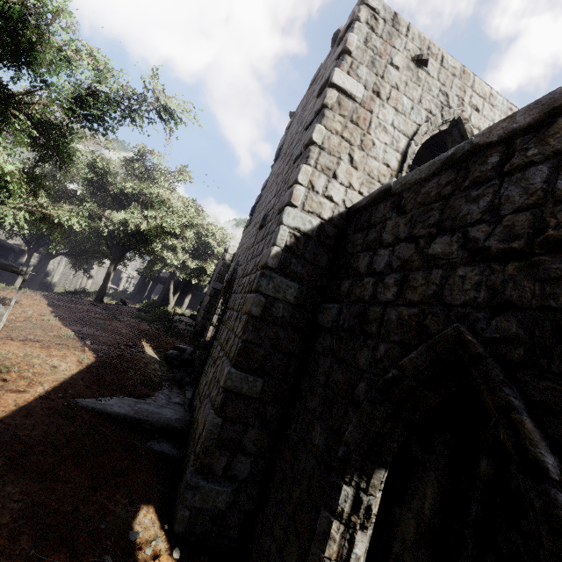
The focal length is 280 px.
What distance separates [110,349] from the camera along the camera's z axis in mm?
8070

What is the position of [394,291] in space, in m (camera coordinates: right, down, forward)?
(1.34, 0.12, 3.31)

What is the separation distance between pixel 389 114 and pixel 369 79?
79cm

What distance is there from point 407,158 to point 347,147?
4.37ft

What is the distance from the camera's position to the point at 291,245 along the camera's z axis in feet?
16.2

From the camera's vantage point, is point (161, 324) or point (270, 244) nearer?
point (270, 244)

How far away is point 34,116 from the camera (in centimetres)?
525

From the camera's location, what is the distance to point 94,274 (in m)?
34.4

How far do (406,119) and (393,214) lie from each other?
3.33m

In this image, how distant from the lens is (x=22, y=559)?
9.96 ft

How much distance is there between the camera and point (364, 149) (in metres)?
5.52

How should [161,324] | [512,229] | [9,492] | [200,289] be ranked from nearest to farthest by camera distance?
1. [512,229]
2. [9,492]
3. [161,324]
4. [200,289]

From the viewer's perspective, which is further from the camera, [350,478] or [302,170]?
[302,170]

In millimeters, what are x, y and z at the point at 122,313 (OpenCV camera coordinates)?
(-7765, 1570, 13766)

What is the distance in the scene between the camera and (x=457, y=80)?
6.43 m

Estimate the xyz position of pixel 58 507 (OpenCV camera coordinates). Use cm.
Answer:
(-285, 290, 360)

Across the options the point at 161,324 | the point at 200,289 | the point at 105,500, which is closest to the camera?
the point at 105,500

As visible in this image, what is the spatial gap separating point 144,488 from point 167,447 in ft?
3.69

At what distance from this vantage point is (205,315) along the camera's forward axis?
14.7 meters

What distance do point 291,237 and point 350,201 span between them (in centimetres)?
144

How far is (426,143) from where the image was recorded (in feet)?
26.3

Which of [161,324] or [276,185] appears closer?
[276,185]

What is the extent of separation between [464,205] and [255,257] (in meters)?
4.10
